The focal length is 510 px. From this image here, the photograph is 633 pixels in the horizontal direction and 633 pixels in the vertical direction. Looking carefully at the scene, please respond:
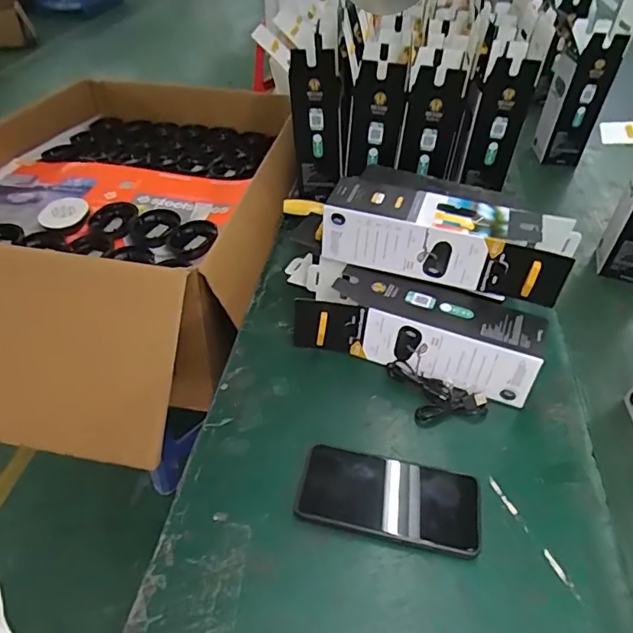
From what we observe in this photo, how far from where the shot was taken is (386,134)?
0.754 meters

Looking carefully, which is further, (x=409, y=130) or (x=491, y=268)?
(x=409, y=130)

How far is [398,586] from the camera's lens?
42.7 cm

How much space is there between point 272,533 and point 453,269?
33.6 cm

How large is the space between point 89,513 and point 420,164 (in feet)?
3.614

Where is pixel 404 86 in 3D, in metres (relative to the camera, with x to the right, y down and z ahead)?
(0.122, -0.317, 0.707)

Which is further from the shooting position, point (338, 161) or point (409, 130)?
point (338, 161)

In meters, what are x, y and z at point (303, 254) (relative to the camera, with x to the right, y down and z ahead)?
(-0.018, -0.090, 0.740)

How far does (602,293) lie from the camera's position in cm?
76.2

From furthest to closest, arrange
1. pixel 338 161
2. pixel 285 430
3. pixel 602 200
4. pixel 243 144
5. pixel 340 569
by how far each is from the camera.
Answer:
1. pixel 243 144
2. pixel 602 200
3. pixel 338 161
4. pixel 285 430
5. pixel 340 569

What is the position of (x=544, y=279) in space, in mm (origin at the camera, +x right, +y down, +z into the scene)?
(242, -39, 542)

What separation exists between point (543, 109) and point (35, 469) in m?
1.389

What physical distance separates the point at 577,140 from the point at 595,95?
86 millimetres

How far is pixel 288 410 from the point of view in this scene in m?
0.541

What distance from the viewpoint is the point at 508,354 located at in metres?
0.527

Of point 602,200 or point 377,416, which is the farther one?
point 602,200

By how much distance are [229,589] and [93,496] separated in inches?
37.94

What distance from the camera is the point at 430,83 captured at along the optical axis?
69.8 centimetres

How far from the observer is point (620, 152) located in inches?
39.40

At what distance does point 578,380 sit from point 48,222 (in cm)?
84.9

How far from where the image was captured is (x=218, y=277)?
707 mm

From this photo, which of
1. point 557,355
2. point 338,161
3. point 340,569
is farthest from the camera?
point 338,161

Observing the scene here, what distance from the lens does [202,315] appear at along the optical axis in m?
0.711
